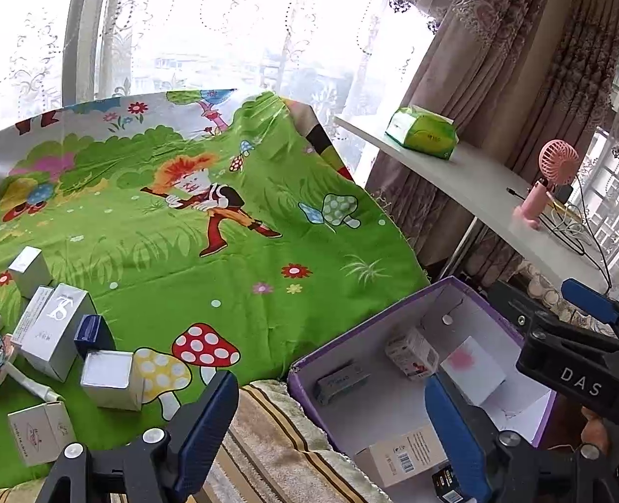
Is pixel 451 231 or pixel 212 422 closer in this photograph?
pixel 212 422

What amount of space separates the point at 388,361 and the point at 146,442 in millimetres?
393

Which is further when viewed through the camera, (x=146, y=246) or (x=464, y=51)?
(x=464, y=51)

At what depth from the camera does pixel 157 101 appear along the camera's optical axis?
0.552 meters

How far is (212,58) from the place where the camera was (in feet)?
1.913

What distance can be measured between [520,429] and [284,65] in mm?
882

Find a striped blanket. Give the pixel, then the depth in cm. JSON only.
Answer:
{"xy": [286, 486], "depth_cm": 13.0}

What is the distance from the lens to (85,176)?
17.08 inches

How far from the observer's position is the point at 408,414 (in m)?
0.347

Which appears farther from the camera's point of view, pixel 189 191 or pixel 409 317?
pixel 189 191

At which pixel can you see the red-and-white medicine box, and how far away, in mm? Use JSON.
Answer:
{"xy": [412, 350], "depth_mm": 387}

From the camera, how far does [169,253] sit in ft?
1.144

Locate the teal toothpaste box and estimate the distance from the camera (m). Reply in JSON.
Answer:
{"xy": [342, 381], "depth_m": 0.343}

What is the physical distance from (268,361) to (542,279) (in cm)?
165.8

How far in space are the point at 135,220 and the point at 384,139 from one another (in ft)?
1.654

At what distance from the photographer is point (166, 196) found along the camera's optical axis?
44.6 cm

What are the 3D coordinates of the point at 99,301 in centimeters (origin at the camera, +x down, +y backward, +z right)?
(4.5, -27.1, -22.6)

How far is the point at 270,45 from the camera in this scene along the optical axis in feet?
2.048

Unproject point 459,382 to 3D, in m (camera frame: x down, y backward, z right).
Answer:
(0.182, -0.372, 0.214)

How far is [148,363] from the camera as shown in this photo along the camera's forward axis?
0.769ft
